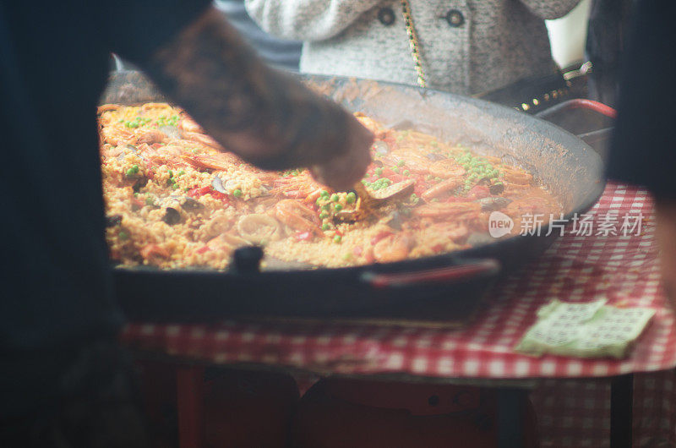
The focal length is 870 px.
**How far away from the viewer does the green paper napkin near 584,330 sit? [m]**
Approximately 1.261 m.

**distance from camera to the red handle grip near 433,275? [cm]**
Approximately 119.3 cm.

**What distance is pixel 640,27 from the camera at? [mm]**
Approximately 1133 mm.

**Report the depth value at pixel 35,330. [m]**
Approximately 1.088 m.

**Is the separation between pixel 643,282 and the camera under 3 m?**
Yes.

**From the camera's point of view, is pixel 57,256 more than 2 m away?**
No.

